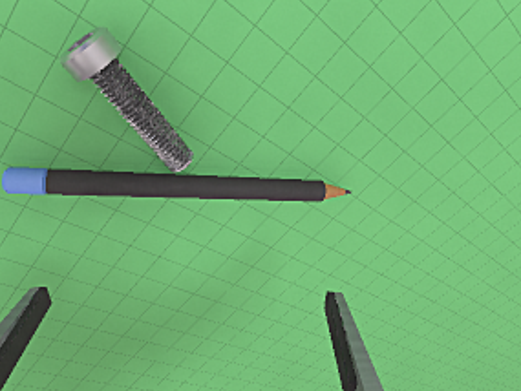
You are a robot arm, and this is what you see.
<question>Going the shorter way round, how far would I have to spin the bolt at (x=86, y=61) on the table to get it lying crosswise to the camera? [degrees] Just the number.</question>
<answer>63</answer>
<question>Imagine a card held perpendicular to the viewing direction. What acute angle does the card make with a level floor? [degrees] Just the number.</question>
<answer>41</answer>
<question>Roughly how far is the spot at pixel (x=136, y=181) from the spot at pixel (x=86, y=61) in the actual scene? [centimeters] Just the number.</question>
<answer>4.5</answer>
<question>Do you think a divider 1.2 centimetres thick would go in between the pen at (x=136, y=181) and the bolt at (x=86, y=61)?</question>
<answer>No.</answer>
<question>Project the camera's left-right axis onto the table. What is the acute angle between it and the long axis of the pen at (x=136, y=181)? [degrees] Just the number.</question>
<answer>13</answer>
